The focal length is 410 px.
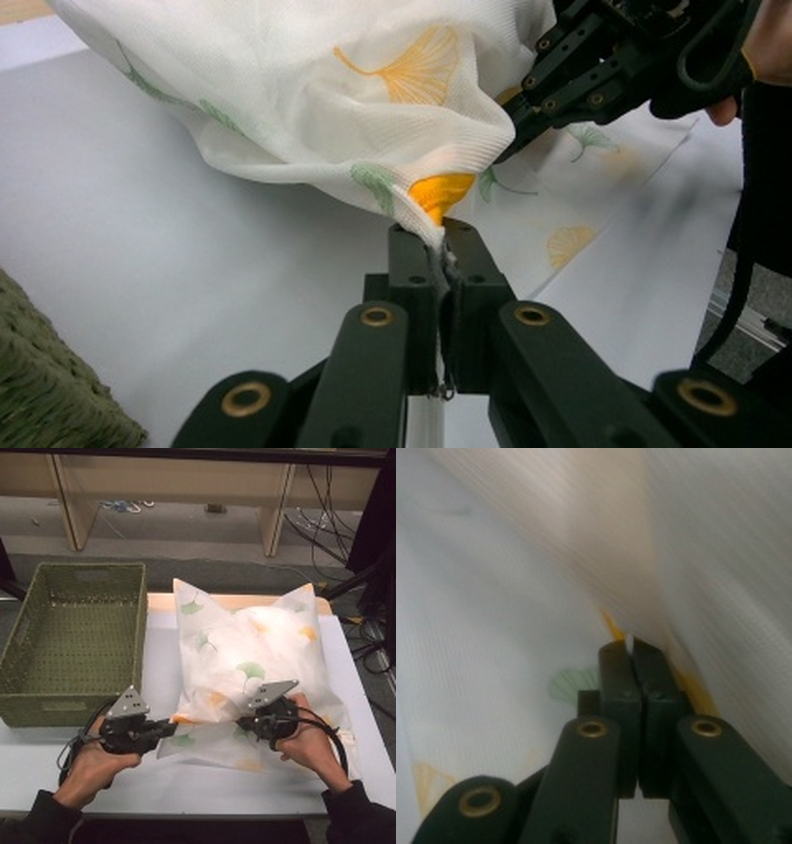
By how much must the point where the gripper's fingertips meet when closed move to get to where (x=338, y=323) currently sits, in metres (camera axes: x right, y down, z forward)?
(-0.038, 0.042, 0.089)

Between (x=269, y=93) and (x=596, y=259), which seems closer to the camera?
(x=269, y=93)

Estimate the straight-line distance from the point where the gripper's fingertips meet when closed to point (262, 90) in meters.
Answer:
0.082

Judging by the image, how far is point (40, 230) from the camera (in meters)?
0.205

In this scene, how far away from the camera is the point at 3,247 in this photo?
0.645 feet

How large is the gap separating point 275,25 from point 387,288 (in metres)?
0.114

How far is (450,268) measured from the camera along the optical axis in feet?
0.290

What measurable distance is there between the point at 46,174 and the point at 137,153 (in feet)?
0.152

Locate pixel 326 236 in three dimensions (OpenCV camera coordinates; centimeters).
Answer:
(-4.1, 0.7, 23.4)

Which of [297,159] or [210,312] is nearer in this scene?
[297,159]

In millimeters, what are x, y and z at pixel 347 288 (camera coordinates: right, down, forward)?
(-26, 34, 215)

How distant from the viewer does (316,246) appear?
230 millimetres

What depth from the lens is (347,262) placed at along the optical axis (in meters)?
0.226

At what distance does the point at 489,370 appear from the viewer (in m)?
0.078

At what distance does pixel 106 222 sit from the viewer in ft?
0.707

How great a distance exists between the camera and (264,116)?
0.141 m

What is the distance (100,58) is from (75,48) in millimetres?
21

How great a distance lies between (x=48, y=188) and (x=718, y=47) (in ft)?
1.118

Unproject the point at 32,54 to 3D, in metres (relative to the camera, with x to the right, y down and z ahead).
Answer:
(-0.260, -0.121, 0.288)

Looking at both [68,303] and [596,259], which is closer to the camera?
[68,303]

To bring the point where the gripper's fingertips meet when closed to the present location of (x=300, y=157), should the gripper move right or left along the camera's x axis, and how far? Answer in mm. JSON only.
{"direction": "left", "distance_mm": 43}

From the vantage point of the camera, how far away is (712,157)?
1.186ft

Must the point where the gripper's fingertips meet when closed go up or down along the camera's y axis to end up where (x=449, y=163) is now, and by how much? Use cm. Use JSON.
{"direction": "up", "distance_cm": 2.4}

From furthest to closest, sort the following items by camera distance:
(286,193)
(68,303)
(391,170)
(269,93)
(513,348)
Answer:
(286,193), (68,303), (269,93), (391,170), (513,348)

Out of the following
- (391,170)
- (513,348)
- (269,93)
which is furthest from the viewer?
(269,93)

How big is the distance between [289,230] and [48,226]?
12.0 cm

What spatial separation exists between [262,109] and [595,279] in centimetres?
21.1
